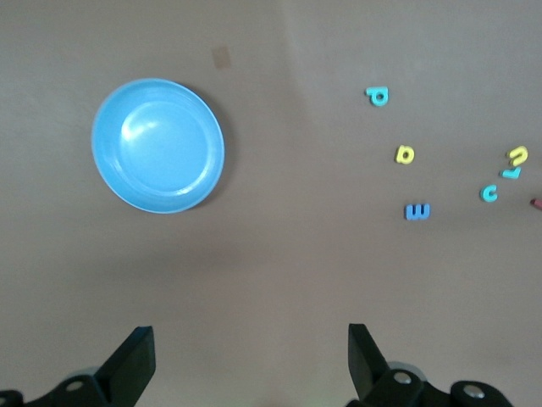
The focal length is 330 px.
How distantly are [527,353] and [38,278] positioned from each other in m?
0.879

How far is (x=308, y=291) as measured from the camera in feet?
1.854

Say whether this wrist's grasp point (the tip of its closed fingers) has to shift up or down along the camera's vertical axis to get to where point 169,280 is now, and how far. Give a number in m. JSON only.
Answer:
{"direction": "down", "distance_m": 0.064}

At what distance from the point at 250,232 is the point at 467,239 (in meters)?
0.357

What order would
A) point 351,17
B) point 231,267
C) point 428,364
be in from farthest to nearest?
point 428,364, point 231,267, point 351,17

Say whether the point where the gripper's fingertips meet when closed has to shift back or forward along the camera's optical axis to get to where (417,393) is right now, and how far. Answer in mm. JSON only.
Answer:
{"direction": "back", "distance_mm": 67}

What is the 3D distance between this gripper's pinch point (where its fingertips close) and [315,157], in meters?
0.381

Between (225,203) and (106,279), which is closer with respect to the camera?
(225,203)

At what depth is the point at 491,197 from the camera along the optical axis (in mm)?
515

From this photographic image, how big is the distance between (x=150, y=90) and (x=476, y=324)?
0.664m

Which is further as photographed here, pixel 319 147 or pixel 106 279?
pixel 106 279

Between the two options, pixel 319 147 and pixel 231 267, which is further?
pixel 231 267

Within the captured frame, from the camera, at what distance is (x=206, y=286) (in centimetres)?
56.7

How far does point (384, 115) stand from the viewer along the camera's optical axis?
0.493 meters

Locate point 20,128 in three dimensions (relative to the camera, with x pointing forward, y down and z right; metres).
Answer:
(0.509, -0.123, -0.396)

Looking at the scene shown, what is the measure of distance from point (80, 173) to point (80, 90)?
12.8 cm

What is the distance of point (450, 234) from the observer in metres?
0.535

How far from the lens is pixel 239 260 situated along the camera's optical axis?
554mm

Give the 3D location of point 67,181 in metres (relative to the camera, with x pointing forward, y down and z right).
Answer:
(0.528, -0.042, -0.334)

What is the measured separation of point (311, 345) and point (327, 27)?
1.710 ft

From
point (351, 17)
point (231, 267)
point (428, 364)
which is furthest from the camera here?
point (428, 364)

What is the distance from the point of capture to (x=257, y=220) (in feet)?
1.759

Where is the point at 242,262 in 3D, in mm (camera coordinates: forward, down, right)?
(555, 93, -52)

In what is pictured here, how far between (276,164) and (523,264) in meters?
0.447

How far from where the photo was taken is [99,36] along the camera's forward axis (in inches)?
18.67

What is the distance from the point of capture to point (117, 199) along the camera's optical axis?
0.533 metres

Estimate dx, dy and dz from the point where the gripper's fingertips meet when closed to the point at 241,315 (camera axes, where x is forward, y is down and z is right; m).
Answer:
(0.415, 0.128, -0.046)
